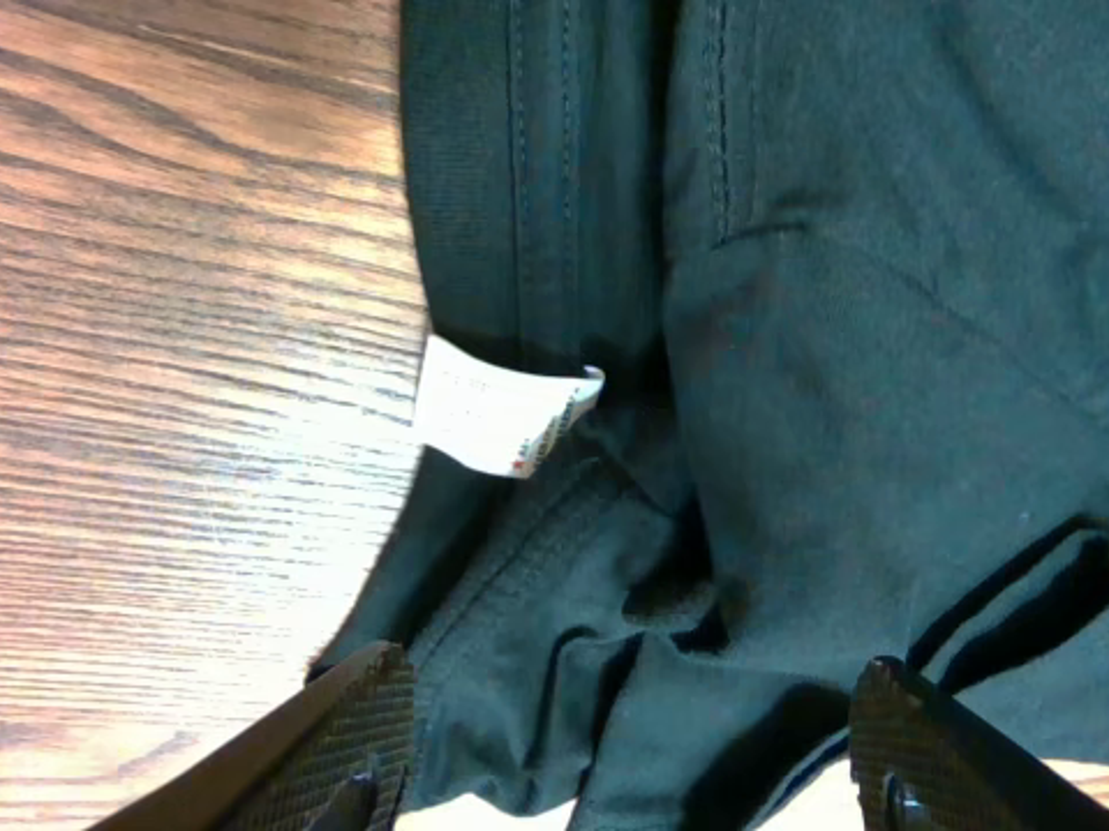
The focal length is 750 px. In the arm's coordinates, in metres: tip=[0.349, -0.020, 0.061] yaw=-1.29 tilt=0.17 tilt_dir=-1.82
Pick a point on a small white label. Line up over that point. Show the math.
Small white label: pixel (493, 414)
Going straight down, the gripper lands at: (585, 419)
Error right in the picture ≈ -0.018 m
Error up in the picture ≈ 0.002 m
Picture right, in the arm's axes = (cos(yaw), sin(yaw)) = (cos(-1.29), sin(-1.29)) = (0.277, -0.961)
Picture up, in the arm's axes = (-sin(yaw), cos(yaw)) = (0.961, 0.277)
Move = error right × picture right + error up × picture up = -0.018 × (0.277, -0.961) + 0.002 × (0.961, 0.277) = (-0.003, 0.018) m
Goal = tip + move = (0.349, -0.020) + (-0.003, 0.018) = (0.346, -0.002) m
Length of the move = √((-0.003)² + 0.018²) = 0.018 m
Lined up to begin with (within 0.02 m)? 0.018 < 0.02, so yes
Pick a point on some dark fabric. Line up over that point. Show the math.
Dark fabric: pixel (941, 245)
Going straight down, the gripper lands at: (585, 419)
Error right in the picture ≈ 0.069 m
Error up in the picture ≈ 0.033 m
Picture right, in the arm's axes = (cos(yaw), sin(yaw)) = (cos(-1.29), sin(-1.29)) = (0.277, -0.961)
Picture up, in the arm's axes = (-sin(yaw), cos(yaw)) = (0.961, 0.277)
Move = error right × picture right + error up × picture up = 0.069 × (0.277, -0.961) + 0.033 × (0.961, 0.277) = (0.051, -0.057) m
Goal = tip + move = (0.349, -0.020) + (0.051, -0.057) = (0.400, -0.077) m
Length of the move = √(0.051² + (-0.057)²) = 0.076 m
Lined up to begin with (within 0.02 m)? 0.076 ≥ 0.02, so no
